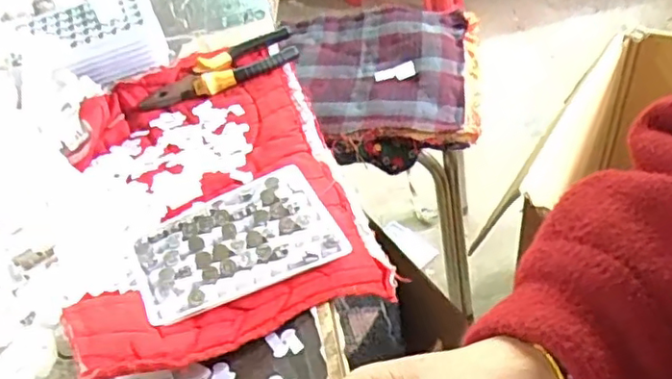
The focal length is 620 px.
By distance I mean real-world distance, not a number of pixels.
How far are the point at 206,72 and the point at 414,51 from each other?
466mm

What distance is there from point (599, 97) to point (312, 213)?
0.606 m

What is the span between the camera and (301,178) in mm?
446

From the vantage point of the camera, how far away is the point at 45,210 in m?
0.446

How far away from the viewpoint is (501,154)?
1599 mm

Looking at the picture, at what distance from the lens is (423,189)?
134.7 cm

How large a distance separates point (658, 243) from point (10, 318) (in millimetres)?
366

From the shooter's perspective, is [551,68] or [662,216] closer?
[662,216]

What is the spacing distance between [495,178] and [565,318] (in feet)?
4.622

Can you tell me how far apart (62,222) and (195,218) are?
101mm

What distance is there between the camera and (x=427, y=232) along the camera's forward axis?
4.406 feet

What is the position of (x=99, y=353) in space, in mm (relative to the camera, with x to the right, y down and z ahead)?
(-125, 87, 327)

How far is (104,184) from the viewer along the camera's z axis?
47.4 cm

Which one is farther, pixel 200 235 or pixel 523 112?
pixel 523 112

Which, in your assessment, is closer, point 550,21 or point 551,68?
point 551,68

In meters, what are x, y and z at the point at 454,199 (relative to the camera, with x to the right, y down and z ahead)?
(0.185, 0.016, 0.973)

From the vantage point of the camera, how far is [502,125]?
159.6cm

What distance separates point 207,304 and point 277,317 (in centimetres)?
4.3

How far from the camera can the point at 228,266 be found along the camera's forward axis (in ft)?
1.282

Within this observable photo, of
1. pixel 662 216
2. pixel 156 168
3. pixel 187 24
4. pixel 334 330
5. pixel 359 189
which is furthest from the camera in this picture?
pixel 359 189

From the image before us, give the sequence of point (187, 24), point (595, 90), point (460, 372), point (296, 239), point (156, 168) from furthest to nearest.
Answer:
point (595, 90), point (187, 24), point (156, 168), point (296, 239), point (460, 372)

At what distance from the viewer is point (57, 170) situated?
47.4 centimetres

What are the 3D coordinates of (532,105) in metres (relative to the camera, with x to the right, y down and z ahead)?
(0.507, -0.218, 1.610)
